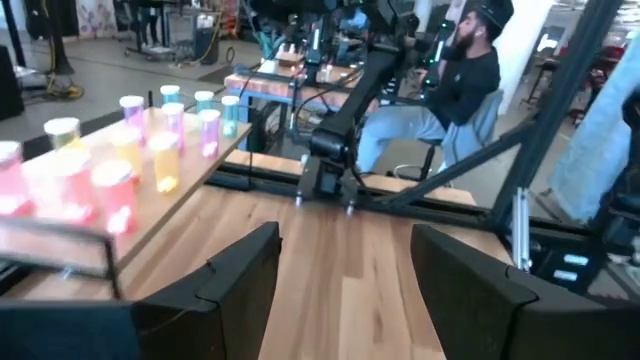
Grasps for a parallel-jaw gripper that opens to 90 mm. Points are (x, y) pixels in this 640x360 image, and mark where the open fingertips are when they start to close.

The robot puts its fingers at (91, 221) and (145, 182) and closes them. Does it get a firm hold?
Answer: Yes

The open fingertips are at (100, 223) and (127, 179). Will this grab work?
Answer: Yes

